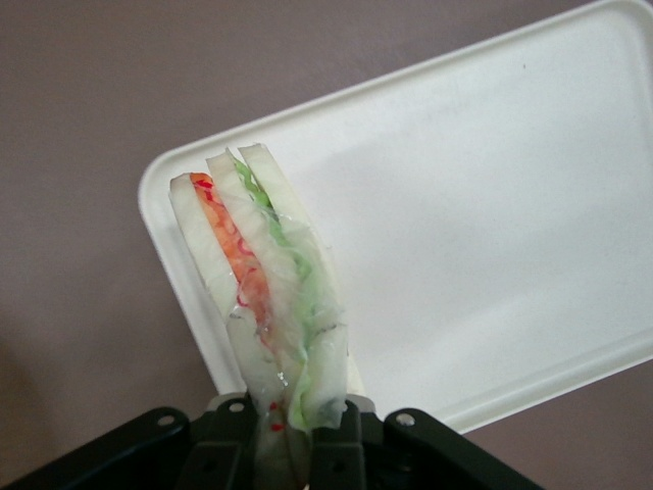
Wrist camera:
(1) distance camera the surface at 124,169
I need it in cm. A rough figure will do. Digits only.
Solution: 27
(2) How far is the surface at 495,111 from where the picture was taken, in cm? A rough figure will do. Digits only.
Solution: 28
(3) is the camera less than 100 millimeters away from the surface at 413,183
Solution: no
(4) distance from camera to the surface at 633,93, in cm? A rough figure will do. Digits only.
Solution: 29
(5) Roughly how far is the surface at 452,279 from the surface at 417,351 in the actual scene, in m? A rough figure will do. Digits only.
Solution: 0.06
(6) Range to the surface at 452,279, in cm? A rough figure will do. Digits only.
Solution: 29
